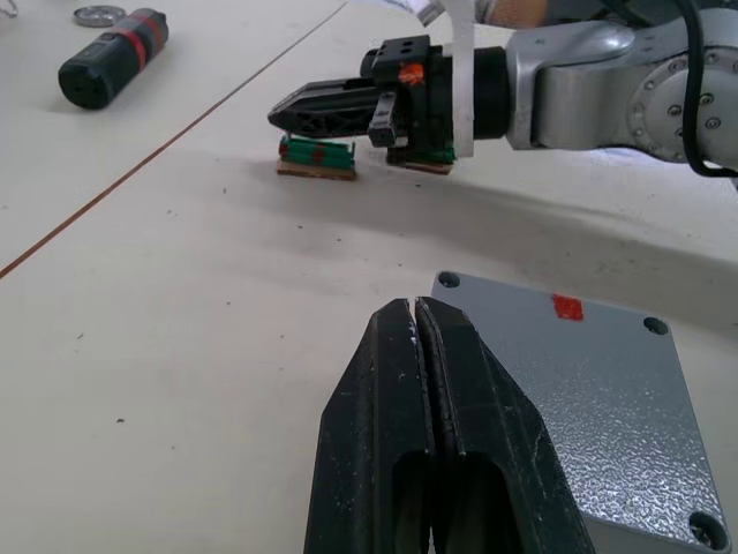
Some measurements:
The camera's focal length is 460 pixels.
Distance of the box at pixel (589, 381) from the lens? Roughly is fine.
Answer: 5 in.
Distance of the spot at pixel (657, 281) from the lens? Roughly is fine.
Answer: 10 in.
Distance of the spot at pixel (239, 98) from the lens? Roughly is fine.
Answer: 15 in.
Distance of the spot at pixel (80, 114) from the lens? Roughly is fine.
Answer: 13 in.
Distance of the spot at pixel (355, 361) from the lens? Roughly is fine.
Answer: 3 in.
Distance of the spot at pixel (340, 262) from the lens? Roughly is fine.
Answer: 9 in.
